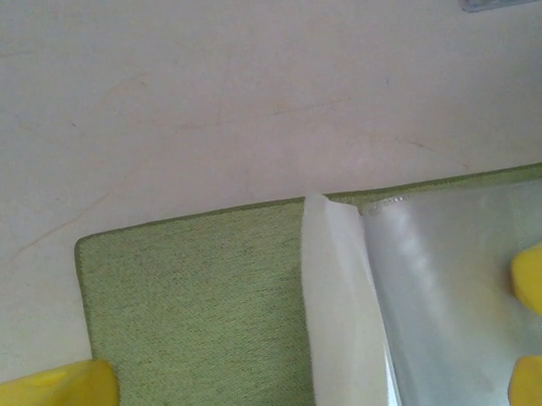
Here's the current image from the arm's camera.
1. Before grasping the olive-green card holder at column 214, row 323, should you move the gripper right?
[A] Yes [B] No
[B] No
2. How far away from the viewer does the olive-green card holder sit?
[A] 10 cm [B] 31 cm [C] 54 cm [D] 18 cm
[A] 10 cm
